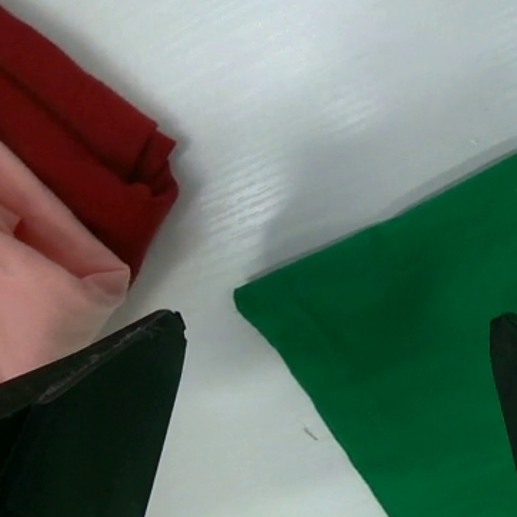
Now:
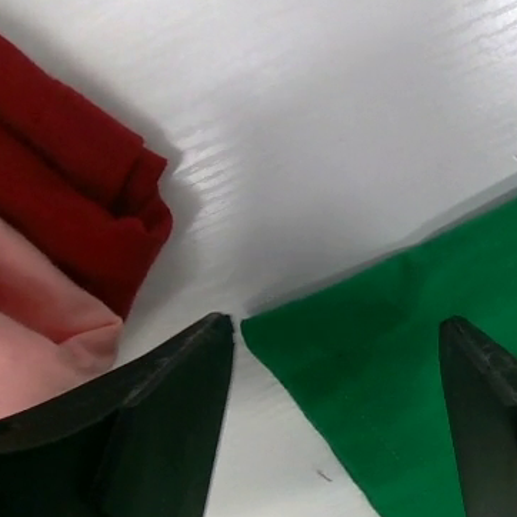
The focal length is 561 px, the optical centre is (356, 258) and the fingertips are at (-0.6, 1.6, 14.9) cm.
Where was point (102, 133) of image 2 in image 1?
[122, 117]
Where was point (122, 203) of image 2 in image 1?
[137, 174]
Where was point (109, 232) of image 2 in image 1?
[121, 194]
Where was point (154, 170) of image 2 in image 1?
[164, 149]
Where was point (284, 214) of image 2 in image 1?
[277, 191]
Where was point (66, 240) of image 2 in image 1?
[88, 199]
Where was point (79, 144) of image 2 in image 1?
[103, 125]
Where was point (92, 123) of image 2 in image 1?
[115, 109]
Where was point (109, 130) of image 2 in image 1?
[127, 114]
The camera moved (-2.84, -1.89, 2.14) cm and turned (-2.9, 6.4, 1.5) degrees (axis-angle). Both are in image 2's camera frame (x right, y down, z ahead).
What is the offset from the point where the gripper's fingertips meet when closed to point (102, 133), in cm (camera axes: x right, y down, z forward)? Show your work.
Same point in image 1: (122, 117)
Lens distortion: small
Without the rotation = (122, 117) rotated by (2.9, -6.4, -1.5) degrees = (36, 85)
Disparity in x = 36 - 102 = -66 px
Pixels from centre = 36 - 356 = -320 px
Depth = (focal length * move right - pixels from centre * move ahead) / disparity = (561 * (-2.84) - (-320) * 2.14) / (-66) = (-1593.24 - (-684.8)) / (-66) = -908.44 / (-66) = 13.8 cm
Right of the camera = (x - centre x) * depth / focal length = (102 - 356) * 13.8 / 561 = -6.2 cm
Down from the camera = (y - centre y) * depth / focal length = (133 - 258) * 13.8 / 561 = -3.1 cm
Offset = (right, down, depth) - fingertips = (-6.2, -3.1, 13.8) - (-0.6, 1.6, 14.9) = (-5.6, -4.7, -1.1) cm
Would the fingertips close on that exact spot? no
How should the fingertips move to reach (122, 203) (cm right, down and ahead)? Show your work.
Same point in image 1: (137, 174)
Lens distortion: small
Without the rotation = (137, 174) rotated by (2.9, -6.4, -1.5) degrees = (56, 146)
Disparity in x = 56 - 122 = -66 px
Pixels from centre = 56 - 356 = -300 px
Depth = (focal length * move right - pixels from centre * move ahead) / disparity = (561 * (-2.84) - (-300) * 2.14) / (-66) = (-1593.24 - (-642)) / (-66) = -951.24 / (-66) = 14.4 cm
Right of the camera = (x - centre x) * depth / focal length = (122 - 356) * 14.4 / 561 = -6.0 cm
Down from the camera = (y - centre y) * depth / focal length = (203 - 258) * 14.4 / 561 = -1.4 cm
Offset = (right, down, depth) - fingertips = (-6.0, -1.4, 14.4) - (-0.6, 1.6, 14.9) = (-5.4, -3.0, -0.5) cm
Would the fingertips close on that exact spot? no
